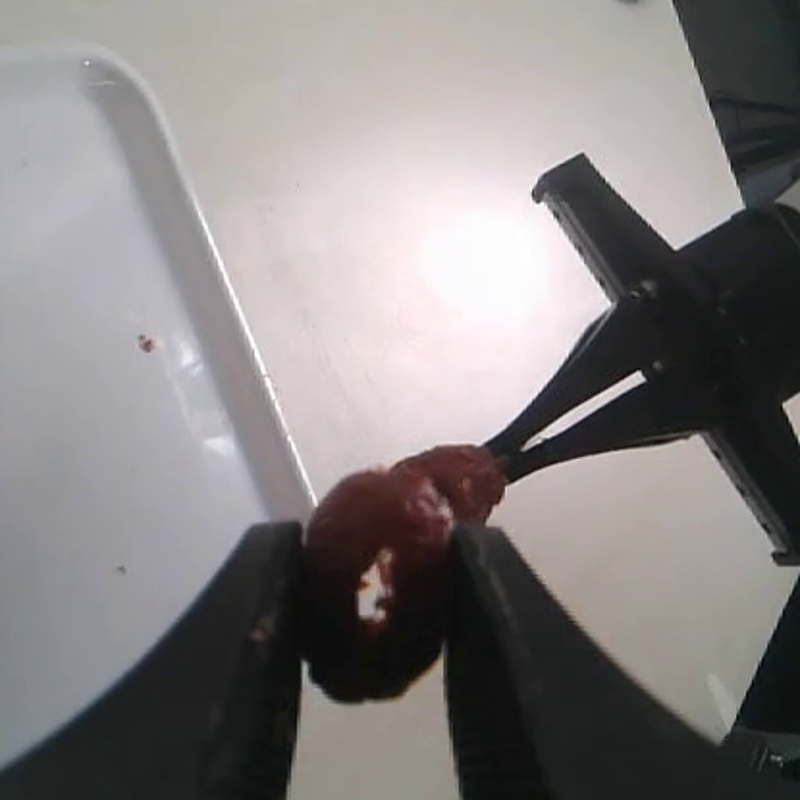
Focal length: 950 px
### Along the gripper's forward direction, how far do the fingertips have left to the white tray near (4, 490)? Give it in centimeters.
16.7 cm

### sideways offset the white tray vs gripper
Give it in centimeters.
11.9 cm to the left

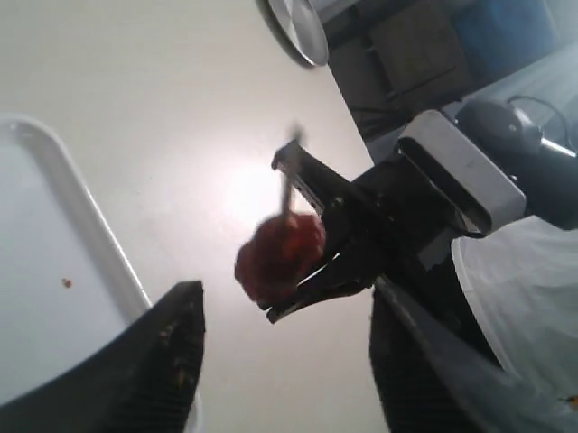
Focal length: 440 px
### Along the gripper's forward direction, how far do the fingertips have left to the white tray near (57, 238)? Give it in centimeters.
16.8 cm

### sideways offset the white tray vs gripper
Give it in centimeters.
15.5 cm to the left

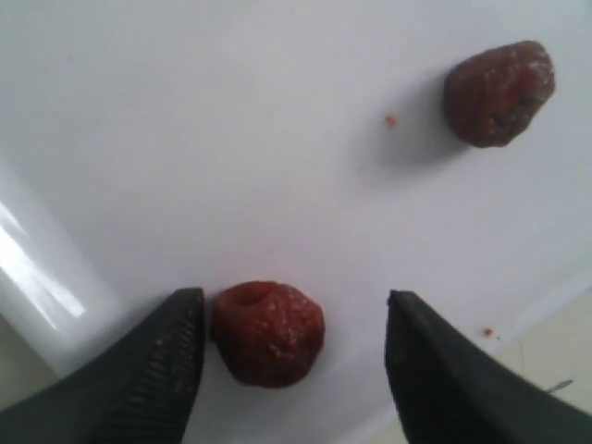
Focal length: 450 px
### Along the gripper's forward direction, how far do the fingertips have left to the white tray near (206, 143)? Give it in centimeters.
1.1 cm

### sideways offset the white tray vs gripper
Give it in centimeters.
2.4 cm to the left

